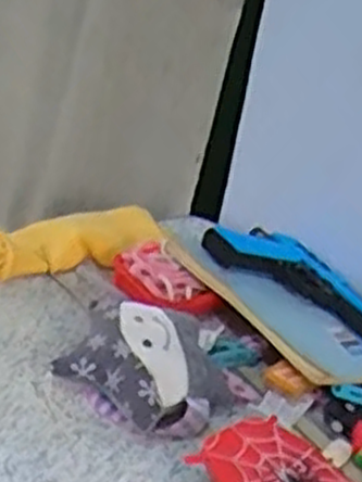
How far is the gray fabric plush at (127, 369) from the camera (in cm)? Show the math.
Edge pixels: (93, 317), (206, 422)
True size ≈ 11.6 cm
Apparent size = √((206 − 93)² + (422 − 317)²) = 154 px
Focal length ≈ 870 px
Depth = focal length × true size / apparent size = 870 × 11.6 / 154 = 65.5 cm
